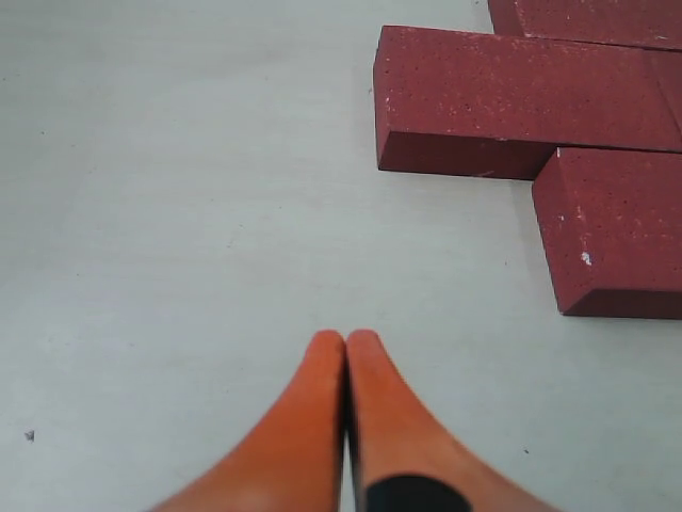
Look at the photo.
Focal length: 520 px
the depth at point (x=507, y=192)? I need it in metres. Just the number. 0.44
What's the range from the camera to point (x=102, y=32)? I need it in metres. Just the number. 0.48
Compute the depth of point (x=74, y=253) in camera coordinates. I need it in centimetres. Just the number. 37
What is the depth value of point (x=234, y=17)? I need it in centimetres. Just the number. 51
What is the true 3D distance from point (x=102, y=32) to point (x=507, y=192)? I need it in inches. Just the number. 15
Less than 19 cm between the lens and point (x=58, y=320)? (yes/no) No
